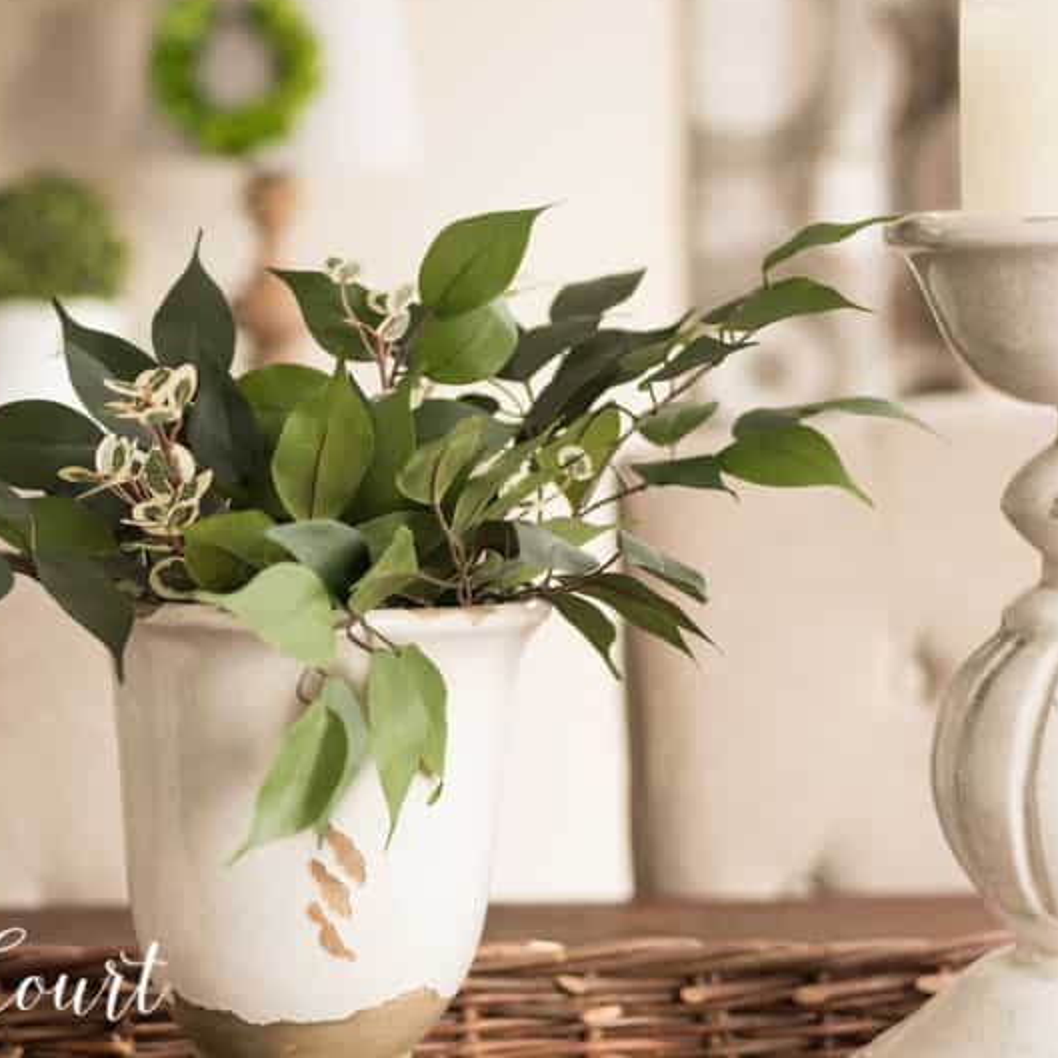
What depth does the camera see the green leafy arrangement at <339, 489> at?
1.23 m
Looking at this photo, what's the depth of the small green wreath at <191, 49>?
2.64 m
